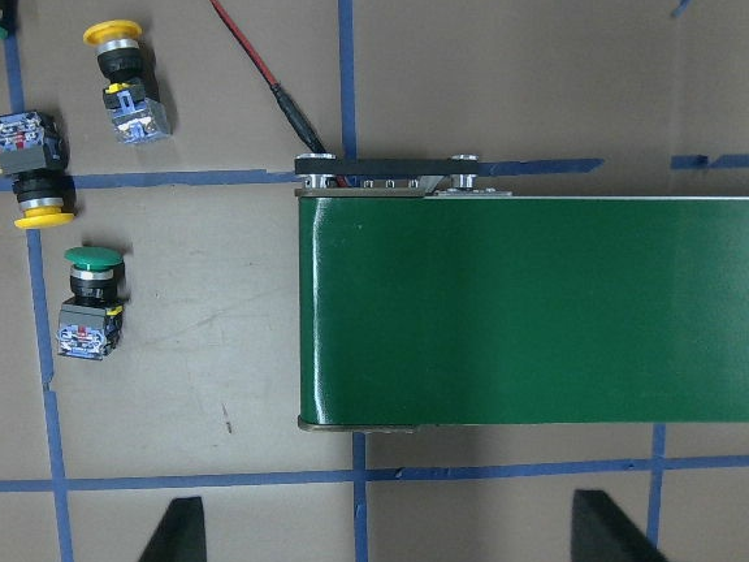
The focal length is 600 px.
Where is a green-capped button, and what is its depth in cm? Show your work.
Position in the image: (89, 259)
Endpoints: (68, 259), (122, 259)
Size in the image = 122 - 68 = 54 px
Physical size ≈ 3.6 cm
Depth = focal length * physical size / size in the image = 600 * 3.6 / 54 = 40.0 cm
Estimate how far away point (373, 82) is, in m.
0.436
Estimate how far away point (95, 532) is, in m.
0.491
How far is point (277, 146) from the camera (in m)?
0.443
